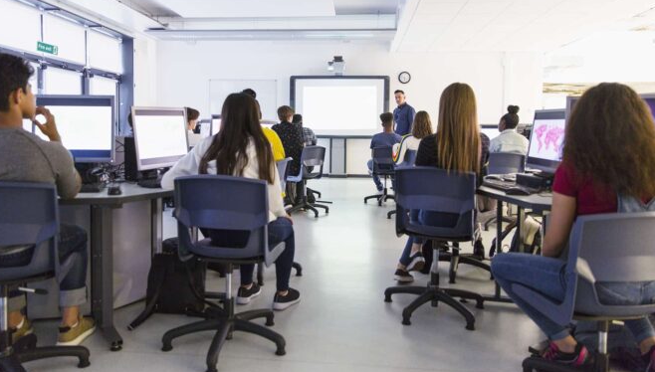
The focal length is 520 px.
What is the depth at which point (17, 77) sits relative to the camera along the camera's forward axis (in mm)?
2023

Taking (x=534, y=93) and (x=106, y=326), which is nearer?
(x=106, y=326)

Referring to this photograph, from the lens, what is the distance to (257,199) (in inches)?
85.5

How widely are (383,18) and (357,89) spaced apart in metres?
1.42

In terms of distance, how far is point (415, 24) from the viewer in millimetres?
7599

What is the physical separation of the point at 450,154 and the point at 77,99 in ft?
6.76

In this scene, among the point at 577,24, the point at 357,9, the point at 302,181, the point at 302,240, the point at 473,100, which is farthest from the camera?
the point at 357,9

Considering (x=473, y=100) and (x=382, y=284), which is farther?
(x=382, y=284)

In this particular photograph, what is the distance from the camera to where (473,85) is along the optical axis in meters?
10.2

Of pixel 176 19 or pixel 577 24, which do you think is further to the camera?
pixel 176 19

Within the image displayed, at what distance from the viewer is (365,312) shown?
2.91m

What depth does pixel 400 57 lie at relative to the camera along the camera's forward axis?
33.7 feet

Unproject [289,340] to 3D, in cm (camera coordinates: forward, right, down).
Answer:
(249, -18, 74)

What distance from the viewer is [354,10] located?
9495 mm

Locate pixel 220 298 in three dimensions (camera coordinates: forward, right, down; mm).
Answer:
(2916, -602, 636)

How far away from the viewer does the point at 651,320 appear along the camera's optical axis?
2.31 m

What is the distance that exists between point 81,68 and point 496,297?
809 cm

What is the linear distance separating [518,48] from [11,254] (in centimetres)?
934

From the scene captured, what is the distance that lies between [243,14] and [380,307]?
6789mm

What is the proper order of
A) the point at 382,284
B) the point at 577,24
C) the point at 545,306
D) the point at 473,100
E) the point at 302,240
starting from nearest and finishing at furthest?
the point at 545,306
the point at 473,100
the point at 382,284
the point at 302,240
the point at 577,24

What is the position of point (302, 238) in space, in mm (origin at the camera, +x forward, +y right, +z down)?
(4878, -239, 491)

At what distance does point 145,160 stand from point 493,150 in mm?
2999

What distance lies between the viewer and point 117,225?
9.29ft
